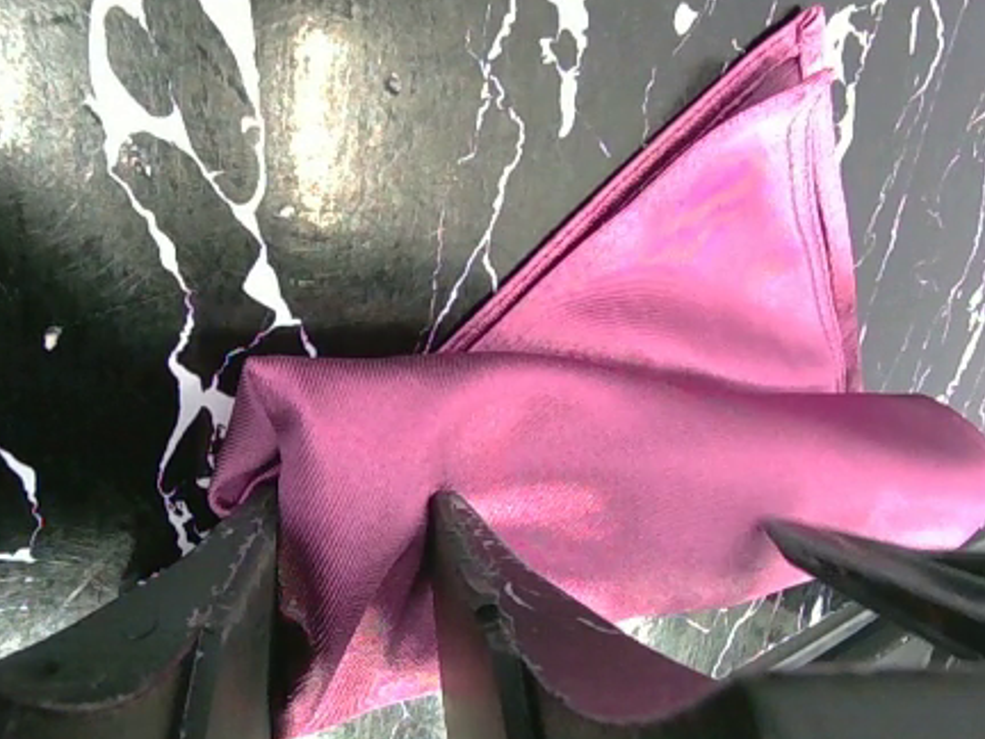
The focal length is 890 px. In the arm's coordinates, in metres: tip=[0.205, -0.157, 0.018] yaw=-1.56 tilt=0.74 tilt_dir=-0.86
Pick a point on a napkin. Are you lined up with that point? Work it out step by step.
Napkin: pixel (639, 429)
Where the gripper would land, going straight down: (356, 509)
Gap right in the image ≈ 0.059 m
Gap up in the image ≈ 0.002 m
Image right, in the arm's axes = (cos(yaw), sin(yaw)) = (cos(-1.56), sin(-1.56)) = (0.011, -1.000)
Image up, in the arm's axes = (-sin(yaw), cos(yaw)) = (1.000, 0.011)
Move = gap right × image right + gap up × image up = 0.059 × (0.011, -1.000) + 0.002 × (1.000, 0.011) = (0.003, -0.059) m
Goal = tip + move = (0.205, -0.157) + (0.003, -0.059) = (0.208, -0.216) m
Length of the move = √(0.003² + (-0.059)²) = 0.059 m
Lined up (within 0.02 m)? 0.059 ≥ 0.02, so no
